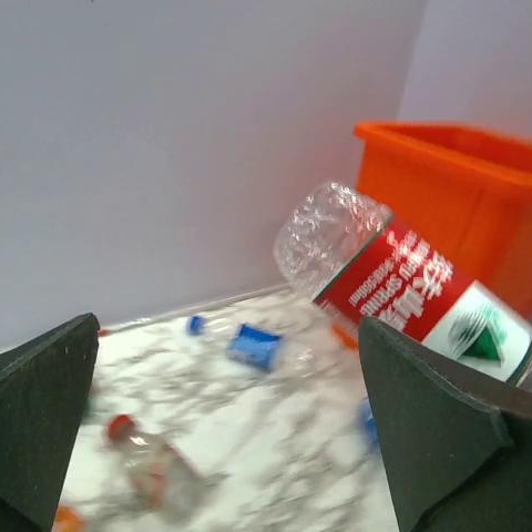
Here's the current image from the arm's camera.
the bottle located at (161, 477) offset from fingertips along pointing direction - 4.7 cm.
the bottle located at (161, 477) L-R distance from jaws - Left: 8.6 cm.
